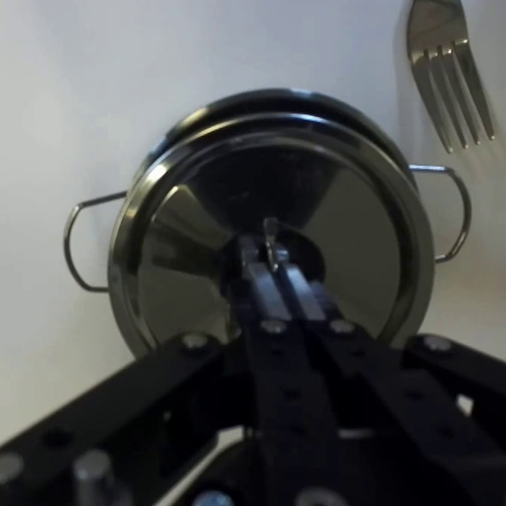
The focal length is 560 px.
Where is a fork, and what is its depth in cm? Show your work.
Location: (445, 52)
Edges: (411, 68), (471, 51)
Apparent size = sqrt((471 - 411)**2 + (68 - 51)**2) = 62 px
Actual size ~ 2.4 cm
Depth = focal length * actual size / apparent size = 560 * 2.4 / 62 = 21.7 cm
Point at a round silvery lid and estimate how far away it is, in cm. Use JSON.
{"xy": [358, 249], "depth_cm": 18.2}
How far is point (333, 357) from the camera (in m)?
0.12
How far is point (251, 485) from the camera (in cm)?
8.6
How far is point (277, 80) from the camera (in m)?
0.23
